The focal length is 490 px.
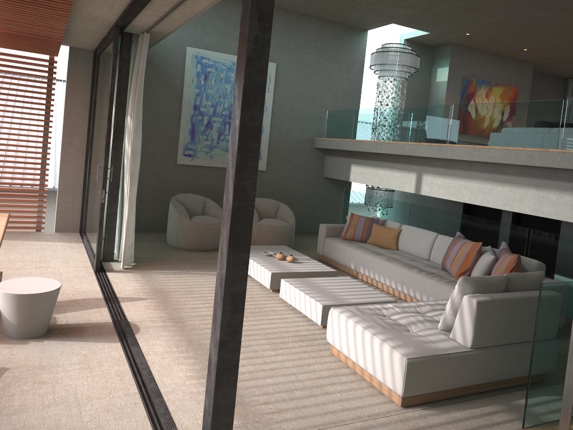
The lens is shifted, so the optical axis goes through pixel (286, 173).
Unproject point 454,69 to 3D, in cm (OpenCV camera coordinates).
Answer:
(366, -227, 1075)

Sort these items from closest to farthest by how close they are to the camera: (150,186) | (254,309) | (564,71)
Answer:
(254,309)
(150,186)
(564,71)

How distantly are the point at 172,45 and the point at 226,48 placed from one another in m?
0.98

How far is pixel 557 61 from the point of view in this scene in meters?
11.3

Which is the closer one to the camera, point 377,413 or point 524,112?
point 377,413

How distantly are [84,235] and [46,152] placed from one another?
5.24ft

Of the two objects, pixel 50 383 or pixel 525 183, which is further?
pixel 525 183

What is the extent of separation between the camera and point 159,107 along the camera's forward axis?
8.52m

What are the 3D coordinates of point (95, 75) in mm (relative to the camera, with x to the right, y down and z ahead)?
(-2873, -1471, 7456)

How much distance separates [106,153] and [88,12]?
159cm

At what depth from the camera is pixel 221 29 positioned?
8878 millimetres

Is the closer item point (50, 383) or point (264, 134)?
point (50, 383)

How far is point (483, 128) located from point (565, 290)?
3459mm

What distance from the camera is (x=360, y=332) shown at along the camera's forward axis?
3.76 m

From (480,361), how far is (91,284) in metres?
4.03

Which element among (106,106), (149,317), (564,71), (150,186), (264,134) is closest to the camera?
(149,317)

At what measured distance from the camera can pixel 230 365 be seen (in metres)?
2.48

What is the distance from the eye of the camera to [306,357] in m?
4.06

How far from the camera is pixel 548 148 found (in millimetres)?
5605

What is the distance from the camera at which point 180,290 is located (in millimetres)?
5519

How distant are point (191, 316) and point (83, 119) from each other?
4.61 meters

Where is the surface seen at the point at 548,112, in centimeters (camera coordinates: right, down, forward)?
(298, -69, 563)

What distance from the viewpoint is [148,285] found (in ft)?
18.3
